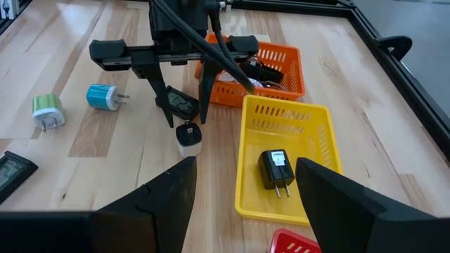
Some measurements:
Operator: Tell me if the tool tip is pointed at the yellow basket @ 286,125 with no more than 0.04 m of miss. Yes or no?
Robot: No.
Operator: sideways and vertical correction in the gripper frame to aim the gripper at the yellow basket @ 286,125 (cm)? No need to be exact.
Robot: Right 8 cm, down 6 cm.
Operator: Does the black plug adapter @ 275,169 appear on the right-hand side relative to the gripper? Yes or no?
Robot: Yes.
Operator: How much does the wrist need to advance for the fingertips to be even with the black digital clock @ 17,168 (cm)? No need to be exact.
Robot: 12 cm.
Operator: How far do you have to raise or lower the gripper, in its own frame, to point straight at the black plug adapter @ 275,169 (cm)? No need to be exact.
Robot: Down 8 cm.
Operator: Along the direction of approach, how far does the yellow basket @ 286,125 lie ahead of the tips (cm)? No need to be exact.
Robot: 21 cm.
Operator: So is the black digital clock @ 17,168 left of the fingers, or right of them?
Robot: Left.
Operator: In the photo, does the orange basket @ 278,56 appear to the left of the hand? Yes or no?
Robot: No.
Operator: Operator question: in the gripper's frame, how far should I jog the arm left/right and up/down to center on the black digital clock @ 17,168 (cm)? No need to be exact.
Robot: Left 24 cm, down 8 cm.
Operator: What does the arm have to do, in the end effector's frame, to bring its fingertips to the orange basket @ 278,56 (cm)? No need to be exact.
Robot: Right 8 cm, up 3 cm, forward 31 cm.
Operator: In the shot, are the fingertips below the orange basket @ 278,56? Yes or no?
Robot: Yes.
